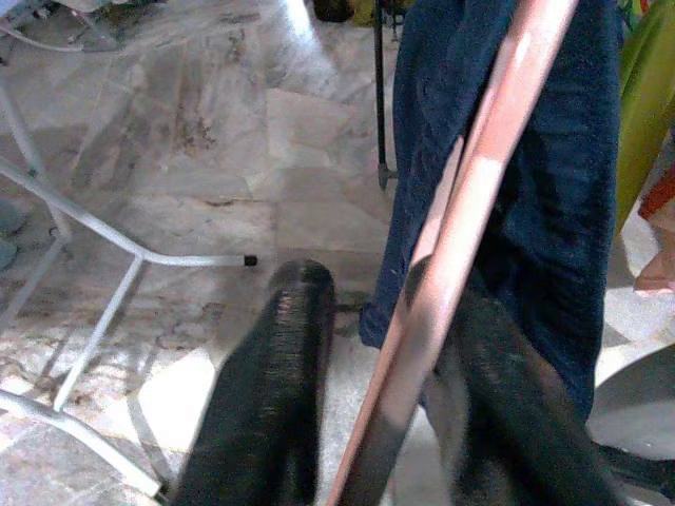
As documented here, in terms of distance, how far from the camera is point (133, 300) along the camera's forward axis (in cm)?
92.5

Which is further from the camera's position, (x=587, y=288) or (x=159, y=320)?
(x=159, y=320)

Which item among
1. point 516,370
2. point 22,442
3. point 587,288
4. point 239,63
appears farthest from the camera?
point 239,63

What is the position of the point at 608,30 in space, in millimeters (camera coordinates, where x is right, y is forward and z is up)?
(71, 113, 60)

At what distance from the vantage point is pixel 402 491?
675mm

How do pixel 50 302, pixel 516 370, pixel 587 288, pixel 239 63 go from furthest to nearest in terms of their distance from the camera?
pixel 239 63 → pixel 50 302 → pixel 587 288 → pixel 516 370

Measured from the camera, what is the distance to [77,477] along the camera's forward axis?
2.420ft

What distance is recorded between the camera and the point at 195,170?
3.732ft

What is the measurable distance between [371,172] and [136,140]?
0.70 m

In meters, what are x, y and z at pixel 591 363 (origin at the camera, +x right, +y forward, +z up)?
(0.100, 0.169, -0.044)

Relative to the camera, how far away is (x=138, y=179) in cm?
113.5

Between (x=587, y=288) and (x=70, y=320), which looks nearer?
(x=587, y=288)

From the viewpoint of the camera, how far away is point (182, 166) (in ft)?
3.78

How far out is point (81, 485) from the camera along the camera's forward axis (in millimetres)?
730

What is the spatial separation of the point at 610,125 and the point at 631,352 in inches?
32.36

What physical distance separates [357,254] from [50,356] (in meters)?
0.67

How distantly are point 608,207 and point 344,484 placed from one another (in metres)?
0.12

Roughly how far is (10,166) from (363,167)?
72.3cm

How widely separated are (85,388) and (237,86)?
959 millimetres

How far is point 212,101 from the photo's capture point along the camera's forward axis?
51.55 inches

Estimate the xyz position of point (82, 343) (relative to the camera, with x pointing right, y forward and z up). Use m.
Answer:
(-0.534, 0.877, -0.185)

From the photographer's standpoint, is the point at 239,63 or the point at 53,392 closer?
the point at 53,392

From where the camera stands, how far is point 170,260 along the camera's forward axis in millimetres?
874
